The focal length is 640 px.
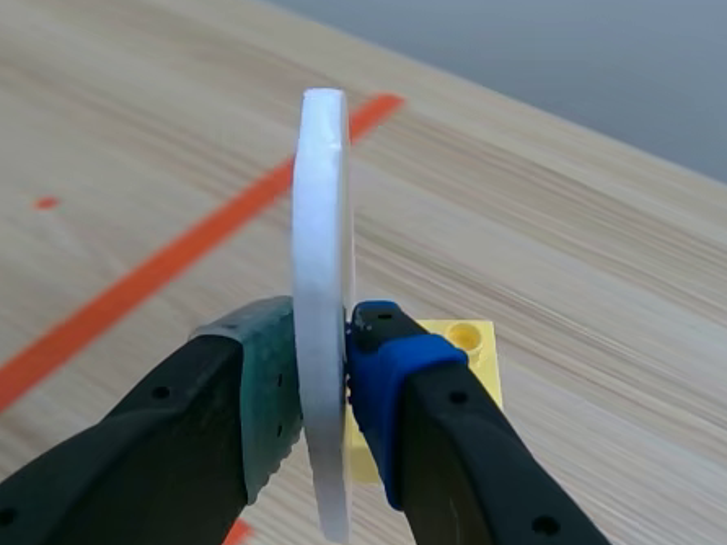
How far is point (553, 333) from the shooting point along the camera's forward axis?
0.325 metres

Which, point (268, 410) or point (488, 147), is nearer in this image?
point (268, 410)

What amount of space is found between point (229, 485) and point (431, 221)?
0.964ft

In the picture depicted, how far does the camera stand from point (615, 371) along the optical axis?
0.311 meters

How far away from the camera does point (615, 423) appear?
0.946ft

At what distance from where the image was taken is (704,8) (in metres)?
0.962

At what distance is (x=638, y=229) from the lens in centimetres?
39.5

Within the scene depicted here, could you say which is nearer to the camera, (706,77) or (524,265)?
(524,265)

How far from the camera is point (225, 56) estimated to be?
49.1 cm

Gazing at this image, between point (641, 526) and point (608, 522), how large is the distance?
1.4 centimetres

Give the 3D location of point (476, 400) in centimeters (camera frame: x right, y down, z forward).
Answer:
(1.6, 1.8, 8.6)

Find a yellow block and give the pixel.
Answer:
(468, 345)

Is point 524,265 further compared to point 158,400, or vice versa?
point 524,265

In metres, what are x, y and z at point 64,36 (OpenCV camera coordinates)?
(-0.221, -0.174, 0.486)

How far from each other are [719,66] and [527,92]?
1.054ft

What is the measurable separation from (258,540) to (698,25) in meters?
1.051

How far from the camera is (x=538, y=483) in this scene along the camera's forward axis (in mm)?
68

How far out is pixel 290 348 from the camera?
0.116 m
